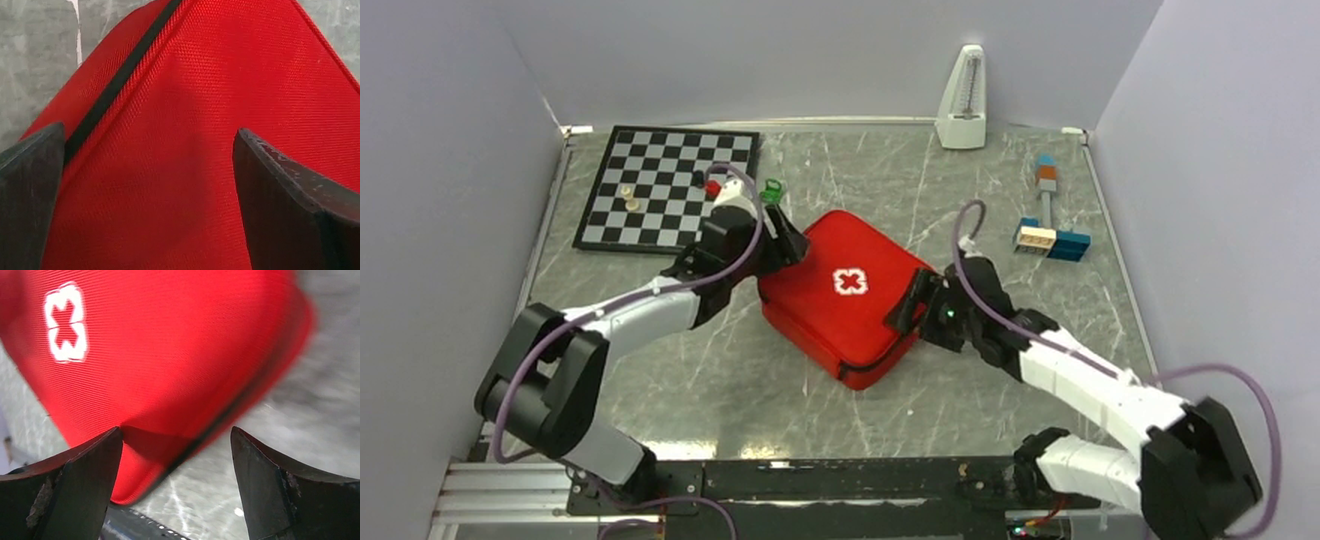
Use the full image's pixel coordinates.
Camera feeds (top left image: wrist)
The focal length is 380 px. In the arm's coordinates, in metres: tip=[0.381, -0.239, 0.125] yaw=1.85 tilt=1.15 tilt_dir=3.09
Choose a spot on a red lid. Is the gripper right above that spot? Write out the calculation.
Red lid: at (223, 97)
Spot straight below the gripper: (130, 135)
Gap right in the image ≈ 0.054 m
Gap up in the image ≈ 0.021 m
Image right, in the arm's axes = (cos(yaw), sin(yaw)) = (cos(1.85), sin(1.85)) = (-0.276, 0.961)
Image up, in the arm's axes = (-sin(yaw), cos(yaw)) = (-0.961, -0.276)
Move = gap right · image right + gap up · image up = 0.054 · (-0.276, 0.961) + 0.021 · (-0.961, -0.276) = (-0.035, 0.046) m
Target = tip + move = (0.381, -0.239) + (-0.035, 0.046) = (0.346, -0.193) m
Length of the move = √((-0.035)² + 0.046²) = 0.058 m
Lined up (within 0.02 m)? 0.058 ≥ 0.02, so no
